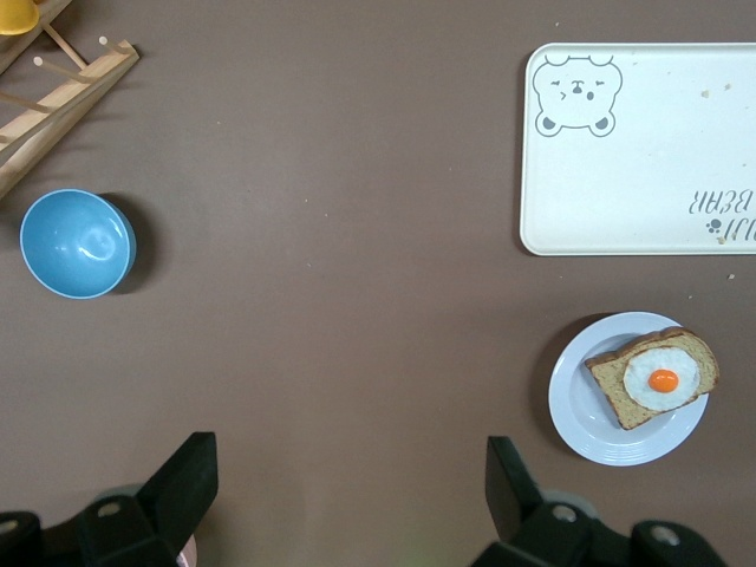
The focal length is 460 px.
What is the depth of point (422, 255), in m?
0.617
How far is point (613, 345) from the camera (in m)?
0.622
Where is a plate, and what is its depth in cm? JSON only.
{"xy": [584, 418], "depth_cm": 63.7}
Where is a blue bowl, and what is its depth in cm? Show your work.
Location: (77, 239)
Edge pixels: (38, 280), (113, 205)
Span in pixels = sqrt((113 - 38)^2 + (280 - 205)^2) = 106 px
Actual span ≈ 13.6 cm
Depth = focal length * actual span / span in pixels = 460 * 13.6 / 106 = 59.0 cm
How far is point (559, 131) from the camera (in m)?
0.593
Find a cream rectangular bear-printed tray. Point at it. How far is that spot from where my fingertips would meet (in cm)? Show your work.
Where the fingertips would meet: pixel (353, 461), depth ≈ 16.4 cm
Cream rectangular bear-printed tray: pixel (639, 150), depth ≈ 59.9 cm
Forward = object depth - fingertip depth = 59.9 - 16.4 = 43.5 cm
Right of the fingertips ≈ 35.0 cm
Down from the fingertips ≈ -24.4 cm
Straight-line distance = sqrt(forward^2 + right^2 + down^2) = sqrt(43.5^2 + 35.0^2 + (-24.4)^2) = 60.9 cm
